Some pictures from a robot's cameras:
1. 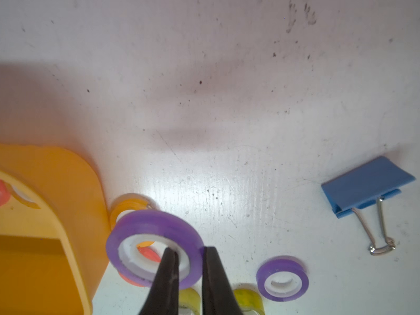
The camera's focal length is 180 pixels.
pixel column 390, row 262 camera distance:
199 mm.
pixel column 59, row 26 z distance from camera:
121 mm.
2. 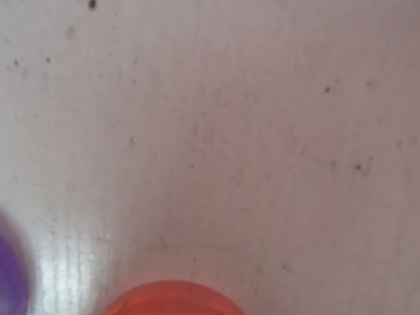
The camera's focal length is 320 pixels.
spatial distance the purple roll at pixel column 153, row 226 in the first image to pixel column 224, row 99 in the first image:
101 mm.
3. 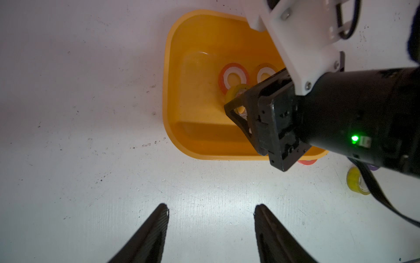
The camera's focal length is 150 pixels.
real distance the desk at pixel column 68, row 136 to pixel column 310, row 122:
280 mm.
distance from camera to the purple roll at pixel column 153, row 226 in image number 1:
83 mm.
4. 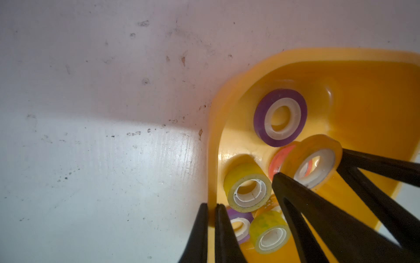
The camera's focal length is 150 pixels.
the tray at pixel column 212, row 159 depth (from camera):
91 mm.
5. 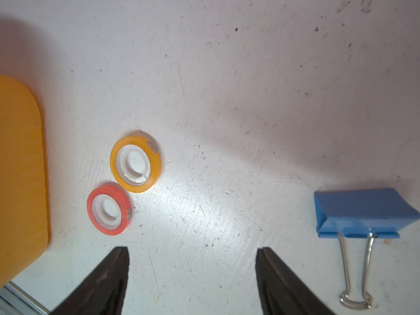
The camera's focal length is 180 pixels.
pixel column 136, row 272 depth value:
208 mm.
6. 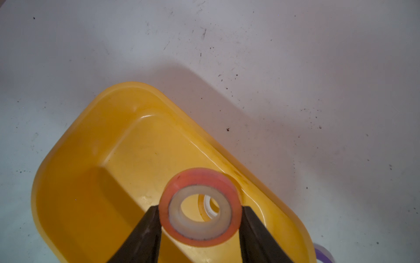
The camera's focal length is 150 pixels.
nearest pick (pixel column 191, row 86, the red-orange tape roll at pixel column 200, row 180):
The red-orange tape roll at pixel column 200, row 180.
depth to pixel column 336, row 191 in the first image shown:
157 mm.
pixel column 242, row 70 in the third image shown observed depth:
244 mm.
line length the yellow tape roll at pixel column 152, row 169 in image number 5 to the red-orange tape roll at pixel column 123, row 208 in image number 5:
58 mm.
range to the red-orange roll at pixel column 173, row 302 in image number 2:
79 mm.
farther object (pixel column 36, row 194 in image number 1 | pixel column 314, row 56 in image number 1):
Pixel column 314, row 56 in image number 1.
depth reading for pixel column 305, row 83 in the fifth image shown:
139 mm.
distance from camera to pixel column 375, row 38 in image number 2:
75 mm.
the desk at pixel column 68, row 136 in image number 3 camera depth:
195 mm.
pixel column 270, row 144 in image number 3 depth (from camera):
131 mm.
